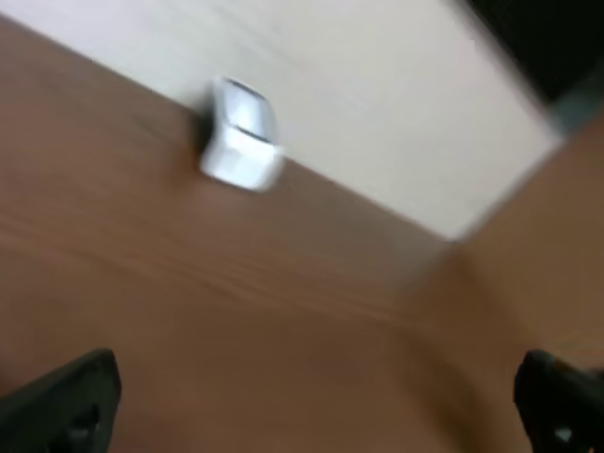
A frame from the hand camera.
* **range to the small white box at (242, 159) from gripper tips:** 16.5 in.
